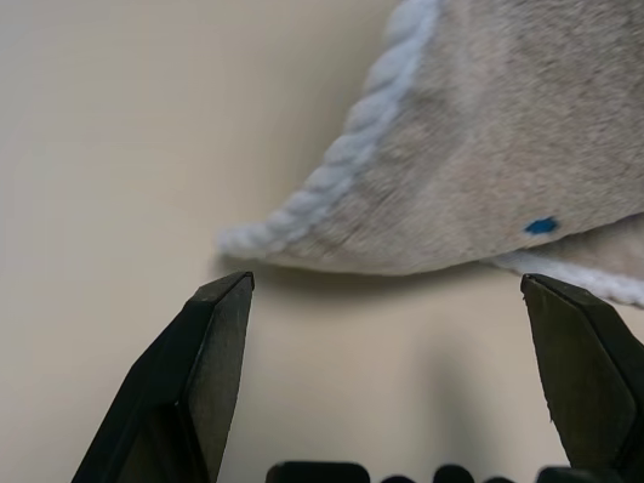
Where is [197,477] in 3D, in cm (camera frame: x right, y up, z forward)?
(-2.2, -4.2, 8.5)

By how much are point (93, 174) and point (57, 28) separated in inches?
5.61

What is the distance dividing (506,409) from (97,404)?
124 mm

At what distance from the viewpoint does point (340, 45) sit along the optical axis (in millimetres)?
294

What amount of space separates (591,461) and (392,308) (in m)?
0.089

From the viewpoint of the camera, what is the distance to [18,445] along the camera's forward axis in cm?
13.7

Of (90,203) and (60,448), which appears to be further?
(90,203)

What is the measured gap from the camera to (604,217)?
0.162 metres

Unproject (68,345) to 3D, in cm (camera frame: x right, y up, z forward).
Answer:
(-8.2, -3.4, 15.7)

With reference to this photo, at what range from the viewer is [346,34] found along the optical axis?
0.305 meters

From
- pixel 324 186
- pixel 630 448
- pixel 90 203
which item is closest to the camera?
pixel 630 448

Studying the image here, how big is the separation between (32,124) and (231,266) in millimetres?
134

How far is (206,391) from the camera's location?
86 mm

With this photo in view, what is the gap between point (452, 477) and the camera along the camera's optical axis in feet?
0.198

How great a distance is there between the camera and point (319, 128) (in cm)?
23.8

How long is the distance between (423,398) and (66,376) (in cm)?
11.1

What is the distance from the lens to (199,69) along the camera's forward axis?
0.882ft

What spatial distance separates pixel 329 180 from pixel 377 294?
0.183 feet

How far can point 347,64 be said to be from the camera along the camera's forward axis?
0.918 feet

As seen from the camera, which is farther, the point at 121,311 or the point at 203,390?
the point at 121,311

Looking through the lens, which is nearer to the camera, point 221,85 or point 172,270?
point 172,270

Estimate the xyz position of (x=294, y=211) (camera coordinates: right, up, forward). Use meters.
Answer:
(-0.008, 0.008, 0.138)

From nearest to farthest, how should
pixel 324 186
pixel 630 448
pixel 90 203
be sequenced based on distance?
1. pixel 630 448
2. pixel 324 186
3. pixel 90 203
